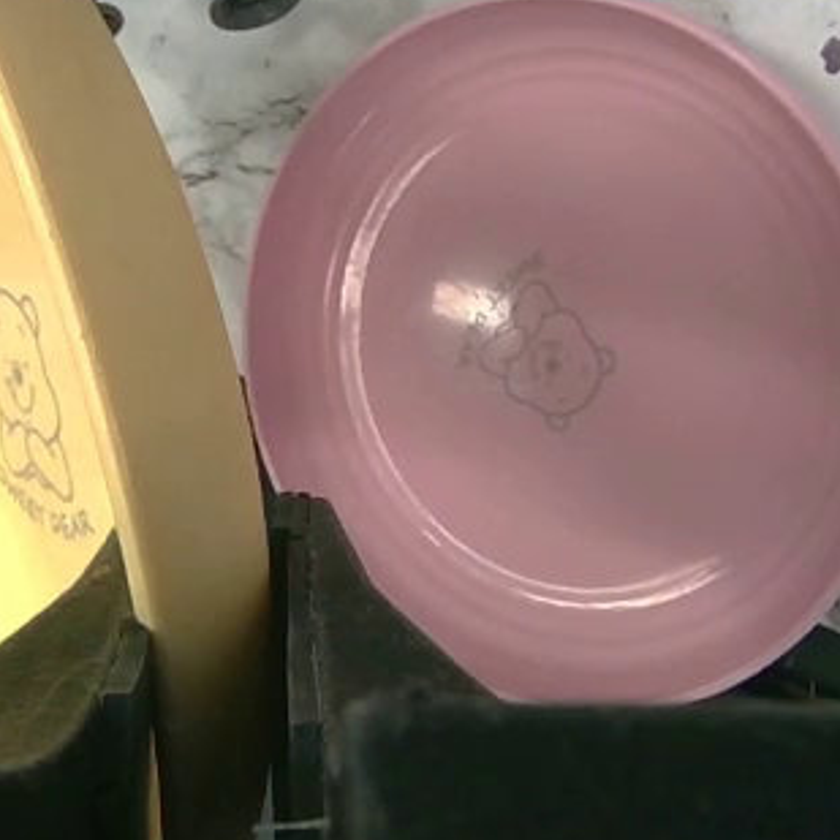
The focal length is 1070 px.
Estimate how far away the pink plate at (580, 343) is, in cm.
28.9
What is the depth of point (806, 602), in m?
0.251
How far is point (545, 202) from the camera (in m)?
0.303
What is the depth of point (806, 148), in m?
0.242
